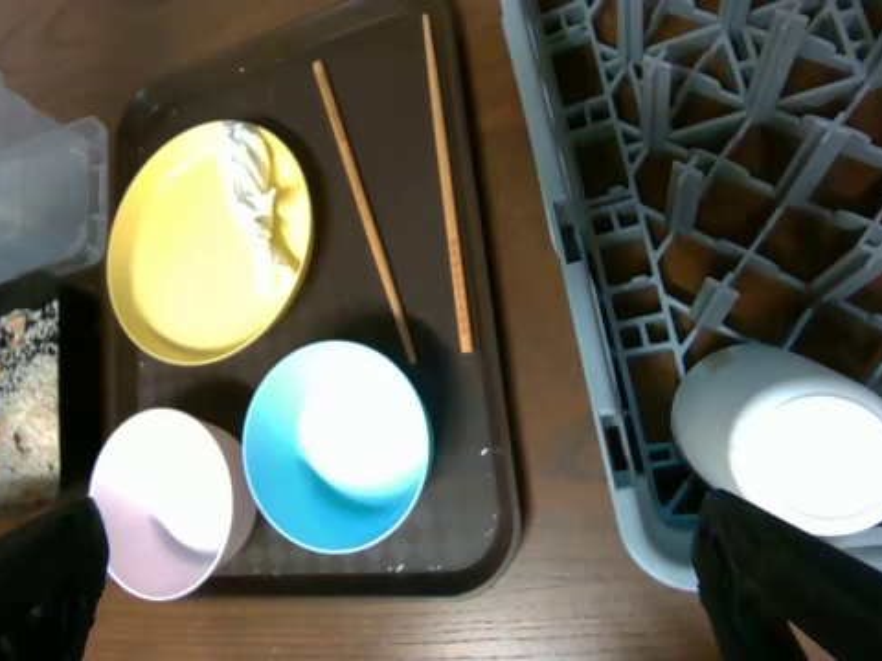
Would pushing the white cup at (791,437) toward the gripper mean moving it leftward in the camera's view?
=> yes
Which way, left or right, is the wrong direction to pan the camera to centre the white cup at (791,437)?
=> left
